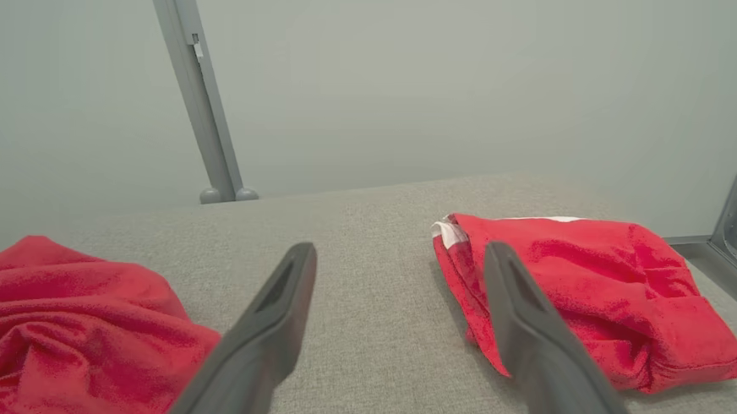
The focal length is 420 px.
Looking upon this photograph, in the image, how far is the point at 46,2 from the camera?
0.62 metres

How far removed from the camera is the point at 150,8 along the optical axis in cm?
63.4

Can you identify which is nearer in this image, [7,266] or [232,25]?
[7,266]

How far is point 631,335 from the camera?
0.22 meters

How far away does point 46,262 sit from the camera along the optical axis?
0.761 ft

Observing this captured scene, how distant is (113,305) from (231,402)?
7.05 inches

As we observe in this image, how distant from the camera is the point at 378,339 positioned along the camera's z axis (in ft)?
0.88

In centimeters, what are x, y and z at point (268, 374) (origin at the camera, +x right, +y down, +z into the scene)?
(-1.8, 3.0, 7.5)

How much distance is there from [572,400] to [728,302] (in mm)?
329

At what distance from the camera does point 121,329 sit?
20.7 cm

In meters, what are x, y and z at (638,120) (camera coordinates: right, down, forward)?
(0.492, -0.159, 0.733)

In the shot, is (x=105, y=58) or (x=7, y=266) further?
(x=105, y=58)

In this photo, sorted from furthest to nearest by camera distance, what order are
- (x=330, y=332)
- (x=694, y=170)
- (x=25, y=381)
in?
(x=694, y=170)
(x=330, y=332)
(x=25, y=381)

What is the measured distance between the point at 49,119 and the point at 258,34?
380 mm

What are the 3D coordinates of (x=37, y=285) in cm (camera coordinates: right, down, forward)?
(-16.6, 4.0, 21.4)

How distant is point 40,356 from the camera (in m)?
0.19

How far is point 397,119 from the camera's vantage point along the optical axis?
2.369 ft

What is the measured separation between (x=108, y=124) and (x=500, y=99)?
662mm

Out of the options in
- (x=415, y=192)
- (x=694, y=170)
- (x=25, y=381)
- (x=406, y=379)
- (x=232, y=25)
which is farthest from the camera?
(x=694, y=170)

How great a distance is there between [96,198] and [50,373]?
702 millimetres

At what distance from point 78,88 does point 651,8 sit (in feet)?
3.02

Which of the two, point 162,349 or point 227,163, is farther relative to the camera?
point 227,163

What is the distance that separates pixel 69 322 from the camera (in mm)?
196
